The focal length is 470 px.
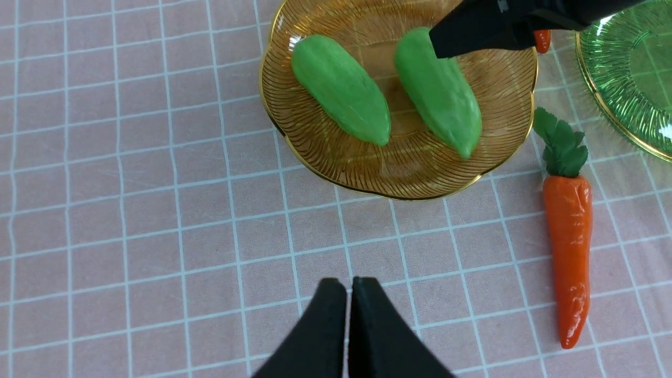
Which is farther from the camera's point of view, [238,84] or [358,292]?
[238,84]

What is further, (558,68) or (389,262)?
(558,68)

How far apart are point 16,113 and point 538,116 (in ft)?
1.586

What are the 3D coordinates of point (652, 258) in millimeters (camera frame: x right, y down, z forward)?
(275, 55, 416)

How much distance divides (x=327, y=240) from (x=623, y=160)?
0.285m

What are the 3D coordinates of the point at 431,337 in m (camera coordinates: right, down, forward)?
(0.077, 0.118, 0.393)

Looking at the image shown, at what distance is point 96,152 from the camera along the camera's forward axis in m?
0.436

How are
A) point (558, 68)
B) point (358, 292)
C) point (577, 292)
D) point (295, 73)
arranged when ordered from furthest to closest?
point (558, 68)
point (295, 73)
point (577, 292)
point (358, 292)

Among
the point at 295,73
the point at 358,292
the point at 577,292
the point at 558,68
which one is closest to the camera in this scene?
the point at 358,292

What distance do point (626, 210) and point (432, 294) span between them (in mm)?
193

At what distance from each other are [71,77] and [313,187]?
10.19 inches

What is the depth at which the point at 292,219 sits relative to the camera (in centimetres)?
42.1

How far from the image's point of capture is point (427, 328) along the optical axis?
395mm

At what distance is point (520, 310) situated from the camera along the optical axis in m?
0.401

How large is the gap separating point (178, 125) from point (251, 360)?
223 millimetres

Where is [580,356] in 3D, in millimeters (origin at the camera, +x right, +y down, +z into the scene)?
(200, 133, 392)

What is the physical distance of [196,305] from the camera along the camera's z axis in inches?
15.72

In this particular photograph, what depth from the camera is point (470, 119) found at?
40.0cm

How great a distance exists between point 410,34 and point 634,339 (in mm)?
321

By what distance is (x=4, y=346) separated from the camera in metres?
0.388

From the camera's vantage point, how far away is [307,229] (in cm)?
41.8

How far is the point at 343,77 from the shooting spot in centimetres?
40.5

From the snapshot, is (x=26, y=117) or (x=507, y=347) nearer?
(x=507, y=347)
